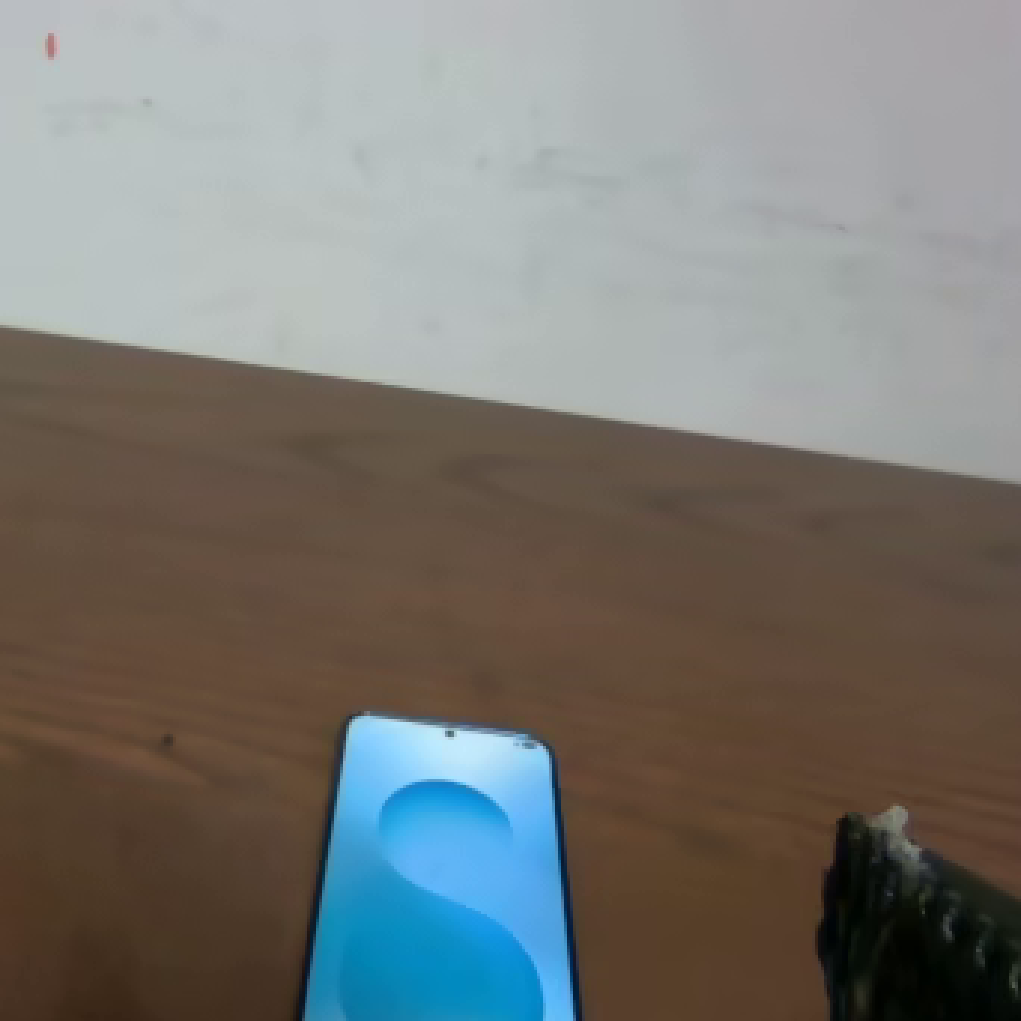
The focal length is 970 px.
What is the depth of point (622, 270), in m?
0.570
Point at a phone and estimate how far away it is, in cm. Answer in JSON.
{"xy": [440, 956], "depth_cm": 26.6}
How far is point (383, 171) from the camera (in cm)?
54.6
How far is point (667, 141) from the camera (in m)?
0.532
